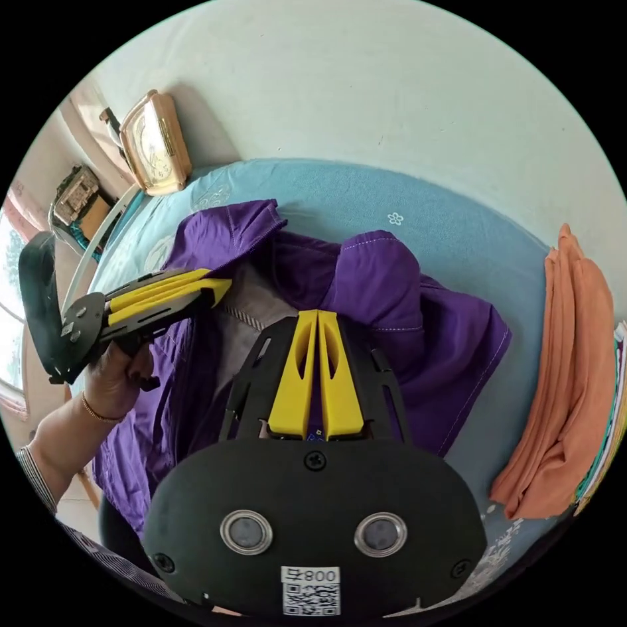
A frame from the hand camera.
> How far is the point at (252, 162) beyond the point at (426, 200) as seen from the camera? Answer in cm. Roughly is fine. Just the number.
16
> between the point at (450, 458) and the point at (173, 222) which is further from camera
point at (173, 222)
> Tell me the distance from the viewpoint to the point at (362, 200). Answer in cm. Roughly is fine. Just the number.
28
